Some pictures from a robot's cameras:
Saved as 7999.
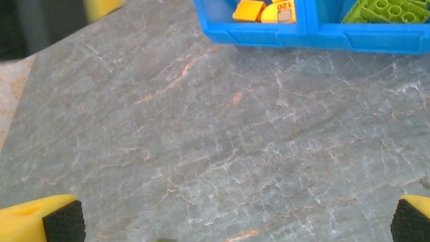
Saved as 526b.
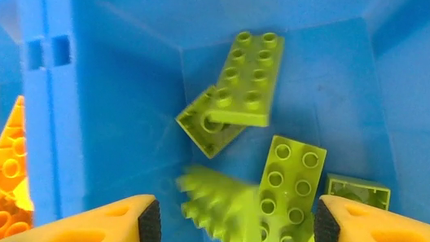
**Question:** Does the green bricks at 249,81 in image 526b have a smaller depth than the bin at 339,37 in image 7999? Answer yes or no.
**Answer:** yes

